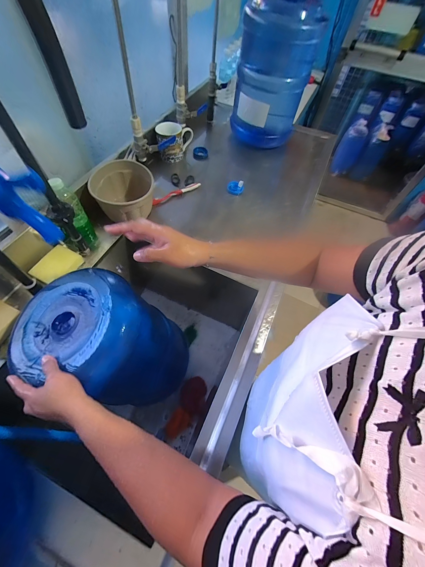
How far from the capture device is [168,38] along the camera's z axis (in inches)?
33.33

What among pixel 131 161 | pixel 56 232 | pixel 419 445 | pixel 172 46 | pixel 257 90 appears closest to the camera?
pixel 419 445

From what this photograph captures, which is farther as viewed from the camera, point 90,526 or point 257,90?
point 257,90

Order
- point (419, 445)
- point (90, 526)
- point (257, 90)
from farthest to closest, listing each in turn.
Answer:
point (257, 90), point (90, 526), point (419, 445)

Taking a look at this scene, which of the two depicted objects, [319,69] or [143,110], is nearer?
[143,110]

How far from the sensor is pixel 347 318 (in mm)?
286

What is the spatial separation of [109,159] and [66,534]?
83.6cm

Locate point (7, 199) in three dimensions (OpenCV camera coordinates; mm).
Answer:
(-197, -80, 222)

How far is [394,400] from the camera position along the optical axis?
19.3 cm

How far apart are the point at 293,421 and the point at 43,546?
0.46 metres

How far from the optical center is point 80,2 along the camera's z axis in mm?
586

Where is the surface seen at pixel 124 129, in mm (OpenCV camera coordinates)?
(-295, -517, 779)

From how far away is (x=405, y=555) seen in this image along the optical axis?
0.461 ft

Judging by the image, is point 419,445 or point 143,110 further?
point 143,110

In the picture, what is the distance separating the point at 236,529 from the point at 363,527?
0.13 metres

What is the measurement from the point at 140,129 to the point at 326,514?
0.79 metres

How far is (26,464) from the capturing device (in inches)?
15.17

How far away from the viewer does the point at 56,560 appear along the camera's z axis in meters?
0.36

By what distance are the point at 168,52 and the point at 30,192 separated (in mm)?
789

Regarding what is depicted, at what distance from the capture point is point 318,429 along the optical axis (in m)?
0.21

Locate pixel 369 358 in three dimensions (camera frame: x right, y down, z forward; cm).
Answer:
(15.9, 7.5, 23.3)

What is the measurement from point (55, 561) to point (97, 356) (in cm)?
31.2

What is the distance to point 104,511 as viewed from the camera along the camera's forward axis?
0.39 meters
